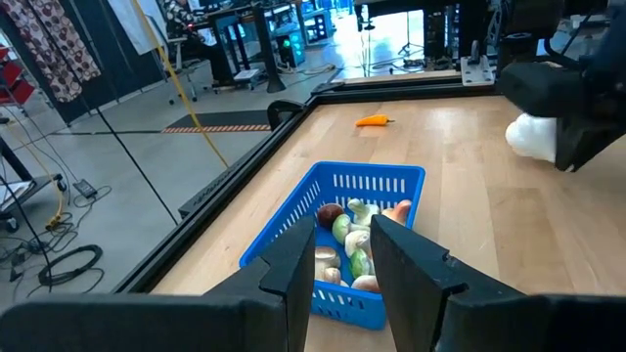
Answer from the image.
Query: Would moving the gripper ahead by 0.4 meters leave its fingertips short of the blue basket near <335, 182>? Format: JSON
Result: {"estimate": false}
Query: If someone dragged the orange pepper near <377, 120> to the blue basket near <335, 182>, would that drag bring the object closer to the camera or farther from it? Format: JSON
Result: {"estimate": "closer"}
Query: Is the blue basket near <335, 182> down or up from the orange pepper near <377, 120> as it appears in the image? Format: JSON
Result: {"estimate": "down"}
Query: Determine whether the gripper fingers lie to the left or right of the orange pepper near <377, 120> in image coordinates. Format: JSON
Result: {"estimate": "left"}
